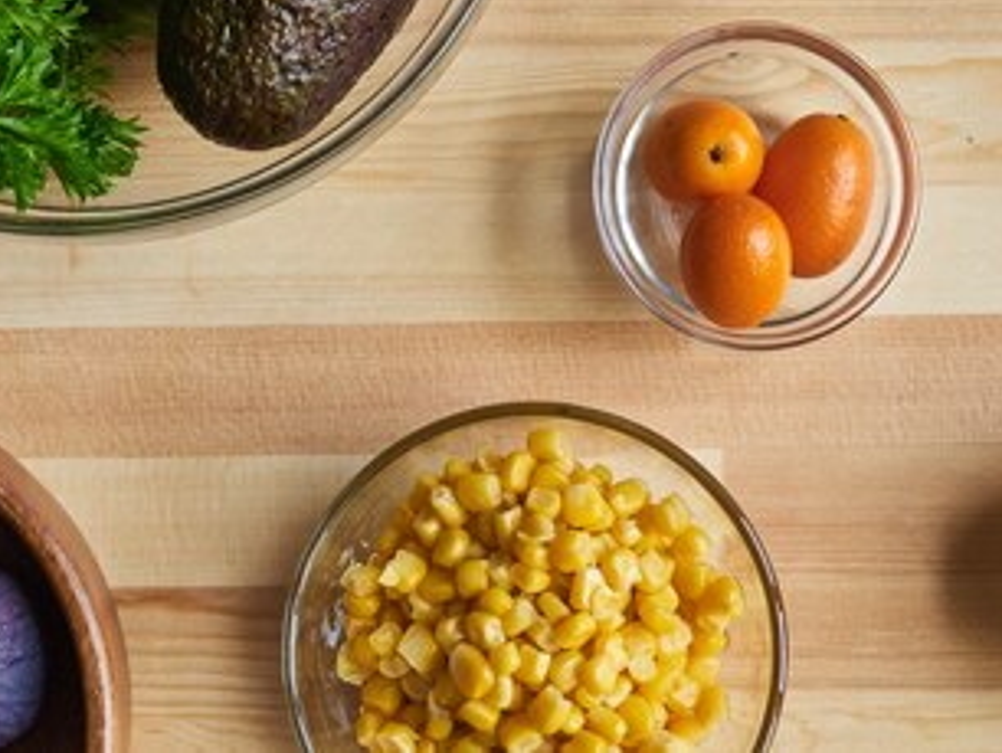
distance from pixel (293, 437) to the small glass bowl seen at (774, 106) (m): 0.167
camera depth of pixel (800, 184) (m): 0.912
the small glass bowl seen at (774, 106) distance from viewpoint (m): 0.943
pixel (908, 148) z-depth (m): 0.929
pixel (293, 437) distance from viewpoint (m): 0.943
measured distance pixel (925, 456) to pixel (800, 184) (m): 0.093
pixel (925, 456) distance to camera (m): 0.944
